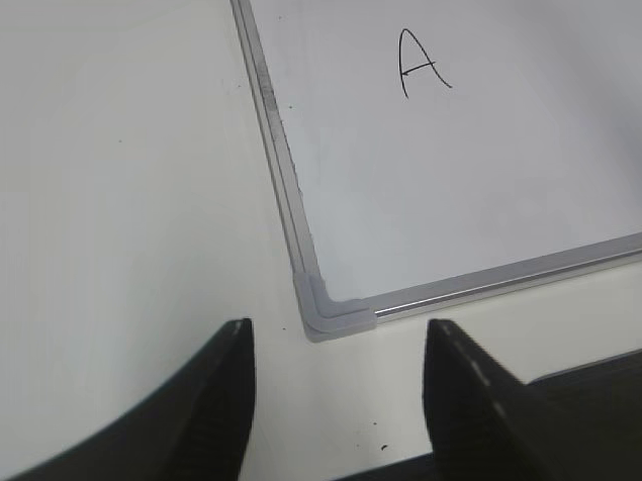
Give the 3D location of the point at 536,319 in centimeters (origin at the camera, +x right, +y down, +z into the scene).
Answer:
(14.7, 5.4, 34.4)

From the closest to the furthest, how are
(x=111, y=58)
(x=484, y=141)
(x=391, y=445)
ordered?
(x=391, y=445), (x=484, y=141), (x=111, y=58)

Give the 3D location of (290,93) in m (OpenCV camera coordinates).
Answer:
(-0.028, -0.135, 0.451)

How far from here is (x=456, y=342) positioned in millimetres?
105

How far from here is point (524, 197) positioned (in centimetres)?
38.6

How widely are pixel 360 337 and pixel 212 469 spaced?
0.860 ft

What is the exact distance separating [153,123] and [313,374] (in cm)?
27.0

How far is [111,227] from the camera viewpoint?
39.9cm

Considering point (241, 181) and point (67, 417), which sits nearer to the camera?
point (67, 417)

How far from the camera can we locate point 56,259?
1.273ft

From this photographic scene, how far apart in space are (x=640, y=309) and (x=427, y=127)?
8.17 inches

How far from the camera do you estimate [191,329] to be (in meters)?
0.355

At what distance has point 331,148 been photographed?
1.374ft

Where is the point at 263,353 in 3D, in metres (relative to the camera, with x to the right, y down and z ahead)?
(-0.039, 0.077, 0.344)

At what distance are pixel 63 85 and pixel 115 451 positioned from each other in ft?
1.636

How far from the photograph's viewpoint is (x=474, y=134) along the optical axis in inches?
16.42

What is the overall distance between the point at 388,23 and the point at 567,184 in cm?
23.3

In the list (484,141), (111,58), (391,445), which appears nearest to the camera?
(391,445)

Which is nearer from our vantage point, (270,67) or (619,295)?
(619,295)

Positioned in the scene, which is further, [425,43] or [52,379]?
[425,43]

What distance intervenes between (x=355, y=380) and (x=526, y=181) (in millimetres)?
206

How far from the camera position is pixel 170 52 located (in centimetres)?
49.4

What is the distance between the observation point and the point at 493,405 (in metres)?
0.082
